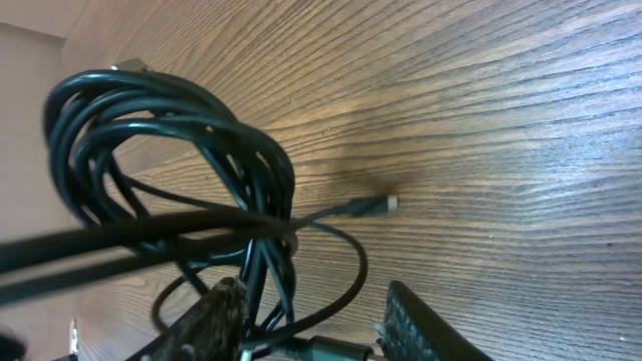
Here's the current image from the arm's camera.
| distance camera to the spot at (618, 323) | 5.5 inches |
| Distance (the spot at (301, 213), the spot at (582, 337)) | 7.2 inches |
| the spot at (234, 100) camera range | 12.7 inches |
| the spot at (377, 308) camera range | 8.6 inches |
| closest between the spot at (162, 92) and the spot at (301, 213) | The spot at (162, 92) |
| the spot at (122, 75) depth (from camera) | 4.0 inches |
